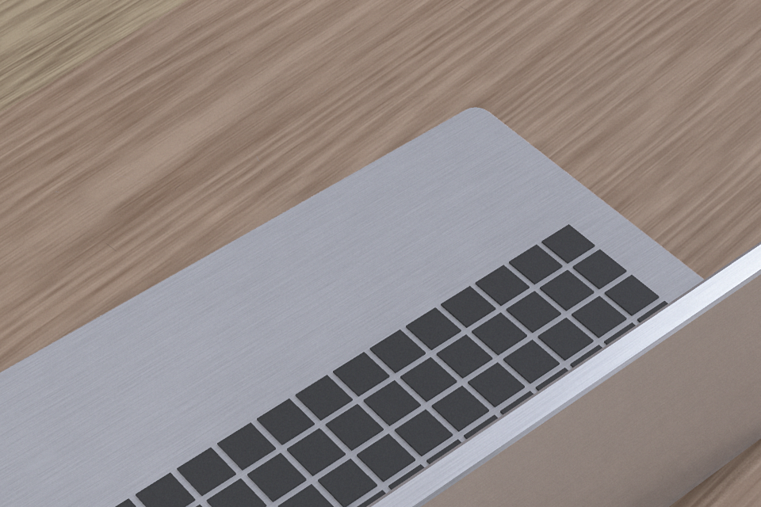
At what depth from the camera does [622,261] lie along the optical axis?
777 millimetres

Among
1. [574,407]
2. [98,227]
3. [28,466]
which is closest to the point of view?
[574,407]

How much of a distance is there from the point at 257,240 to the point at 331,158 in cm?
7.2

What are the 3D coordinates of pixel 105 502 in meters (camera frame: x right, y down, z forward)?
(-0.103, 0.093, 0.687)

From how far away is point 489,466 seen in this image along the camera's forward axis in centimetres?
48.0

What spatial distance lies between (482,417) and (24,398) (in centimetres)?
17.9

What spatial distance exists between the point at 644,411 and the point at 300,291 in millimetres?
239

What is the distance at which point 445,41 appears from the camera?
2.929ft

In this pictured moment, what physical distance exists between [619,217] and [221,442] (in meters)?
0.206

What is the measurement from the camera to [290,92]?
866 millimetres

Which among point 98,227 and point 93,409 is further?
point 98,227

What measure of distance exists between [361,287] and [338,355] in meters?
0.038

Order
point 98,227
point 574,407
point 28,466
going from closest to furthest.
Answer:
point 574,407
point 28,466
point 98,227

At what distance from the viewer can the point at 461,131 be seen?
0.831 m

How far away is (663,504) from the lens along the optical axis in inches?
27.27

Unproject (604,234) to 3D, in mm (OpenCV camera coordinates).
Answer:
(96, -8, 787)

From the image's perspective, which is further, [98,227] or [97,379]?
[98,227]

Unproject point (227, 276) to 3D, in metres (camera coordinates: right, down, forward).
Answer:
(-0.064, 0.009, 0.768)

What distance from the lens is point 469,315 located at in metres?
0.753

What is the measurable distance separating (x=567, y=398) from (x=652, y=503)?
0.200m

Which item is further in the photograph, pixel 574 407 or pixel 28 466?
pixel 28 466

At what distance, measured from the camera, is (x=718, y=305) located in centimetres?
51.7

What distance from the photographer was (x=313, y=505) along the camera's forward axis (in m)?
0.686
